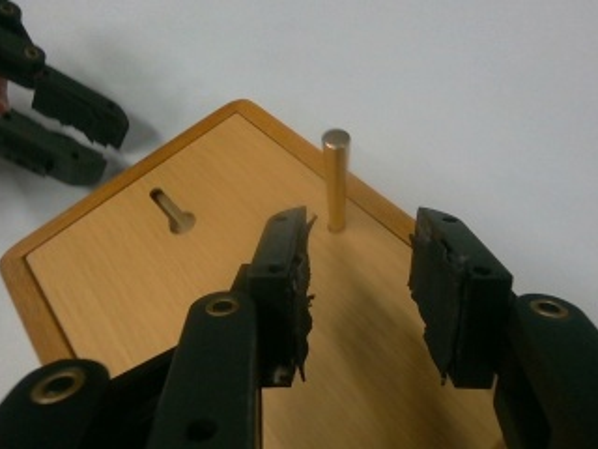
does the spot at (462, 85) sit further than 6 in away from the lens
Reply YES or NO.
YES
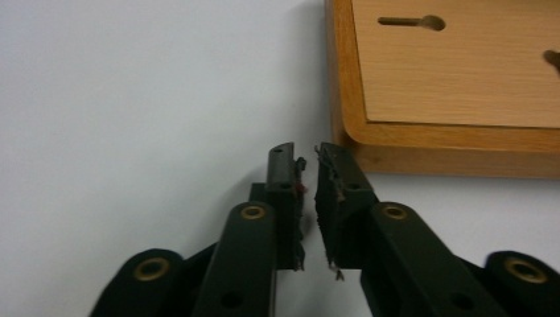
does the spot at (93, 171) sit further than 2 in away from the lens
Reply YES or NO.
YES
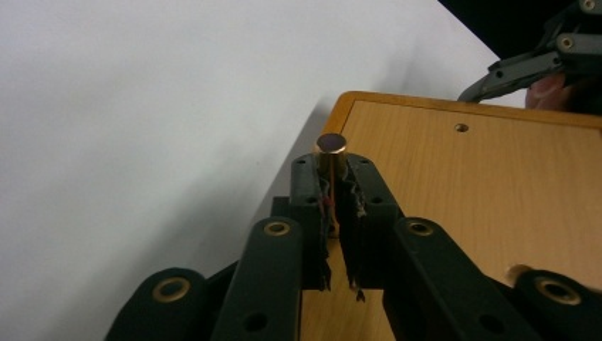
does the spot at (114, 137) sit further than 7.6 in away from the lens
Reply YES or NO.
NO
